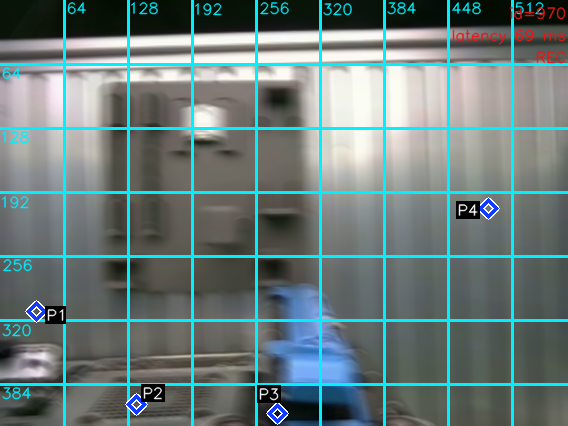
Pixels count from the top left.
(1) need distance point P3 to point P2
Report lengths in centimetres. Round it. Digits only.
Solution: 28
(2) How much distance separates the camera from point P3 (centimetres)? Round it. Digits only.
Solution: 12
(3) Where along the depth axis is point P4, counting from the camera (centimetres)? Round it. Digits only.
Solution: 50
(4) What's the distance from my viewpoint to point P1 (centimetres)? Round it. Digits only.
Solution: 49
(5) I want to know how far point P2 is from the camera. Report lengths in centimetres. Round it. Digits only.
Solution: 36
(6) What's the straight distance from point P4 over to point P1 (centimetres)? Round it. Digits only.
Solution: 49
